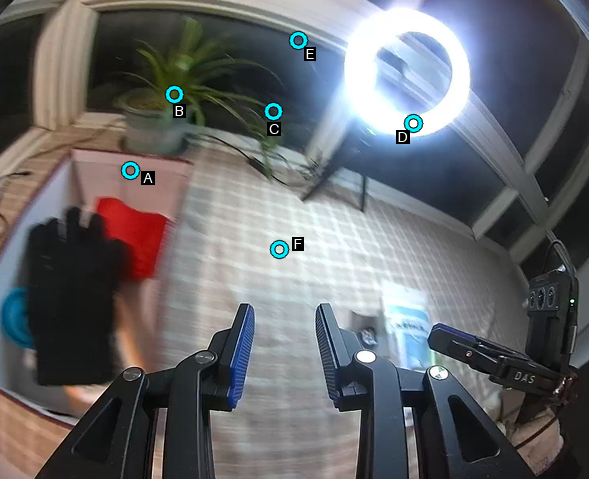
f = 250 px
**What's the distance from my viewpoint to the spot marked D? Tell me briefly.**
41.5 centimeters, roughly.

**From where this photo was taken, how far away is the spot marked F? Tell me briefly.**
Maybe 39.1 centimeters.

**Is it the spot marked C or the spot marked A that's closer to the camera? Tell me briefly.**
the spot marked A

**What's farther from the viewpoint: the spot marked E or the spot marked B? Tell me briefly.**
I think the spot marked E.

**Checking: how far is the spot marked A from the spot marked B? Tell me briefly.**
Around 13.5 centimeters, point to point.

